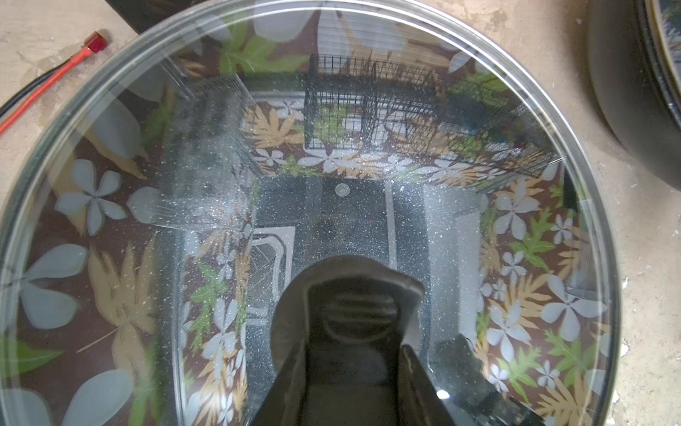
The surface at 524,115 vs the surface at 280,335, which is nearer the lens?
Going with the surface at 280,335.

Roughly how much farther back than the surface at 670,71 is the surface at 604,56? Measure in mm.
Around 43mm, I think.

The surface at 369,402 is how far from the camera? Measure in mm.
76mm.

Looking at this photo, what's the depth of the surface at 575,171? Measure in mm.
Somewhere near 143mm.

camera to the surface at 317,387 distance pls
Measure in mm.
It's roughly 79mm from the lens.

